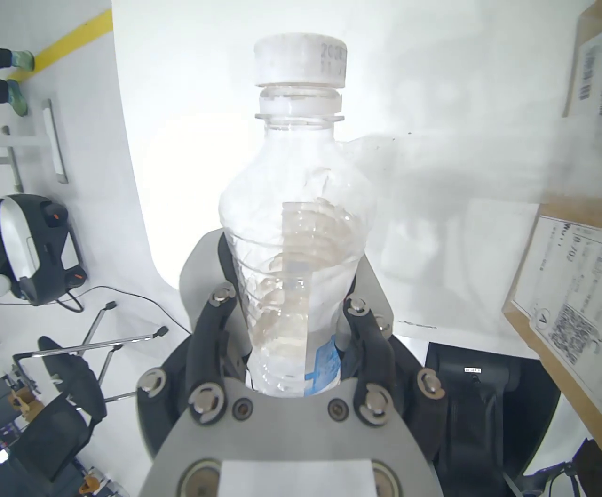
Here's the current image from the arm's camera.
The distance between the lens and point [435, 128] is 0.172 m.
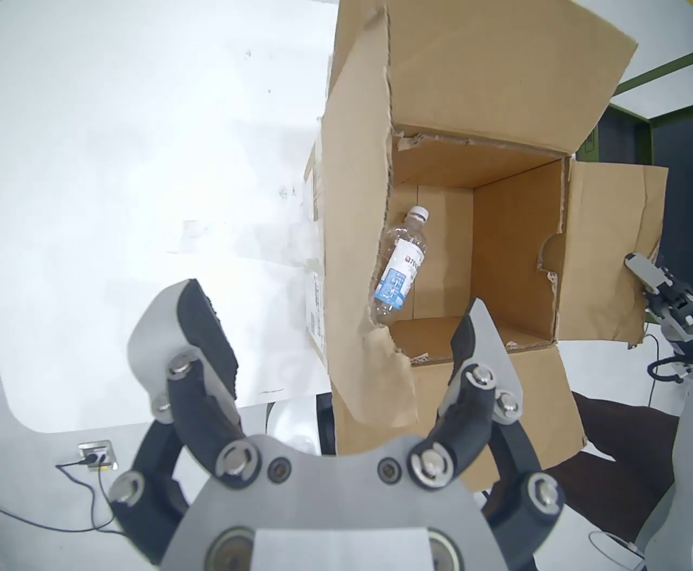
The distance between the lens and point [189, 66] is 0.320 m.
